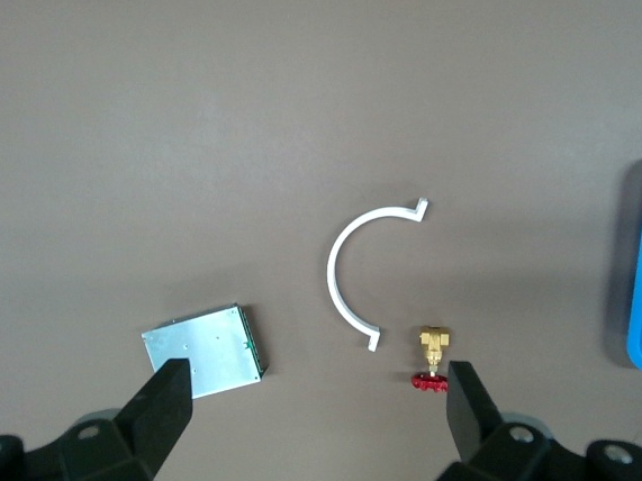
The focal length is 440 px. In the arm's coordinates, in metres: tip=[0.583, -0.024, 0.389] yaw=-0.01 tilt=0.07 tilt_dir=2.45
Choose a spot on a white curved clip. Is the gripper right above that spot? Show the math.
White curved clip: pixel (406, 214)
Going straight down, the gripper lands at: (356, 254)
Error right in the image ≈ 0.062 m
Error up in the image ≈ 0.052 m
Image right, in the arm's axes = (cos(yaw), sin(yaw)) = (cos(-0.01), sin(-0.01)) = (1.000, -0.010)
Image up, in the arm's axes = (-sin(yaw), cos(yaw)) = (0.010, 1.000)
Move = error right * image right + error up * image up = 0.062 * (1.000, -0.010) + 0.052 * (0.010, 1.000) = (0.063, 0.051) m
Goal = tip + move = (0.583, -0.024) + (0.063, 0.051) = (0.646, 0.027) m
Distance to move = sqrt(0.063^2 + 0.051^2) = 0.081 m
Lined up (within 0.02 m)? 0.081 >= 0.02, so no
